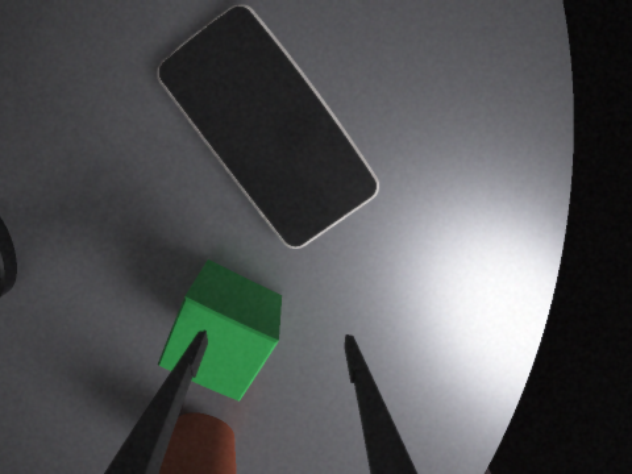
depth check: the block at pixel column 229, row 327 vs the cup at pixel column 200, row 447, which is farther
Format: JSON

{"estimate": "cup"}

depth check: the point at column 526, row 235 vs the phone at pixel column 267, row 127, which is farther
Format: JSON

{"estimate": "point at column 526, row 235"}

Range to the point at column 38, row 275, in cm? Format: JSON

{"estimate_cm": 20.8}

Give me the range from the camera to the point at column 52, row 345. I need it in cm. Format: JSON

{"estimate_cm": 22.9}

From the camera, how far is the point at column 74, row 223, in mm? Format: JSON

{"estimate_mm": 198}

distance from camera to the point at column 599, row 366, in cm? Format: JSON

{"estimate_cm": 33.2}

